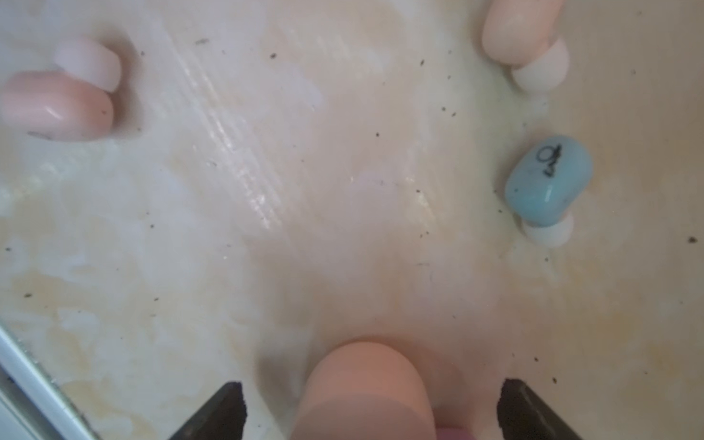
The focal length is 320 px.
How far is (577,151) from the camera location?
74mm

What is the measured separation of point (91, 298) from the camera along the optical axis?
10.4 centimetres

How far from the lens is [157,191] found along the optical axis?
3.72 inches

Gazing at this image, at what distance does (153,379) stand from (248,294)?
0.04 m

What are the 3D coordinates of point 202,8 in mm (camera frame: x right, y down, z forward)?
(-37, -49, 82)

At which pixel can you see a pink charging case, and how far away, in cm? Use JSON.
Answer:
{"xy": [359, 428], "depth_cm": 8.2}

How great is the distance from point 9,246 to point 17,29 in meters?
0.06

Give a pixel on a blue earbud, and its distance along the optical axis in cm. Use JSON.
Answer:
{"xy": [549, 184], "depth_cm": 7.4}

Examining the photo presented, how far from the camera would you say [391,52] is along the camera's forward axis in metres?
0.08

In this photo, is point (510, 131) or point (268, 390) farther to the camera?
point (268, 390)

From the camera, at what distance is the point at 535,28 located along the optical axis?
7.0cm

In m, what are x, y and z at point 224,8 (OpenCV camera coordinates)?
(-0.032, -0.049, 0.082)

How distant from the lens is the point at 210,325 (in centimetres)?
10.5

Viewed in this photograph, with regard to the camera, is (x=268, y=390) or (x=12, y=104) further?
(x=268, y=390)

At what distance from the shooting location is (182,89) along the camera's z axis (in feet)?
0.29

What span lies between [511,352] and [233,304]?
0.09 m

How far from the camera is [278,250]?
9.7cm

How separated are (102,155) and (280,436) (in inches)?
3.94
